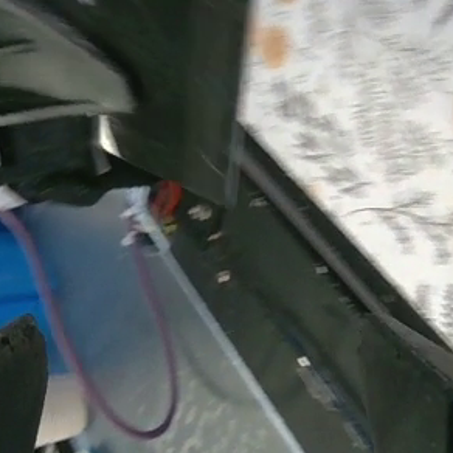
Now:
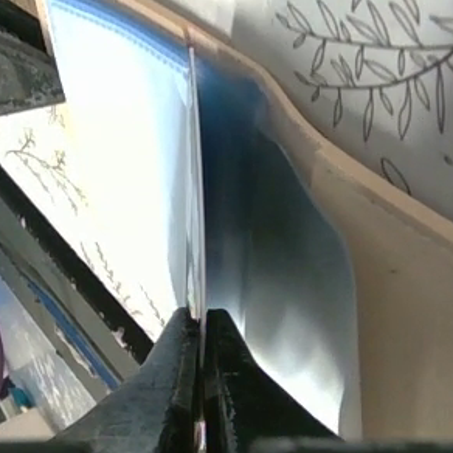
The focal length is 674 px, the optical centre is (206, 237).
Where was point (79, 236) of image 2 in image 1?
[428, 279]
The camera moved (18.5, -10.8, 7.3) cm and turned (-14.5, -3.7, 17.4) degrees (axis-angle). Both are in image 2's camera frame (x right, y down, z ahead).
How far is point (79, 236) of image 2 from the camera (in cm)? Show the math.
Same point in image 1: (428, 279)
Lens distortion: small
Without the rotation = (428, 279) rotated by (14.5, 3.7, -17.4) degrees = (460, 28)
Parallax in x = 460 - 79 = 381 px
Pixels from centre = 460 - 206 = 254 px
Depth = (focal length * move right - pixels from centre * move ahead) / parallax = (674 * 18.5 - 254 * 7.3) / 381 = (12469 - 1854.2) / 381 = 10614.8 / 381 = 27.9 cm
